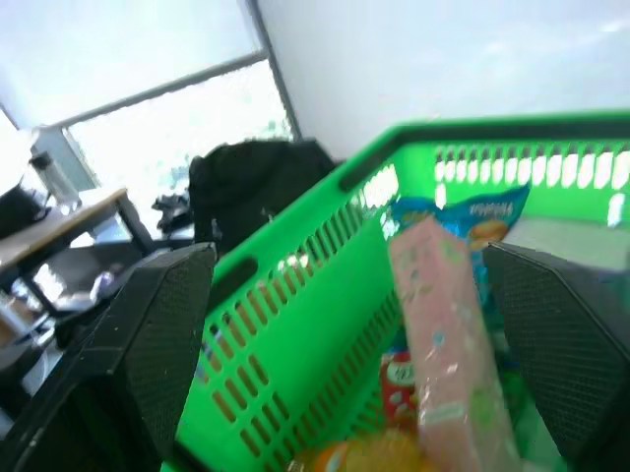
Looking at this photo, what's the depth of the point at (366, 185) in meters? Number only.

0.380

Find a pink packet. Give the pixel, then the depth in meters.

(442, 344), 0.222 metres

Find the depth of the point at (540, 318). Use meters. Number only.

0.080

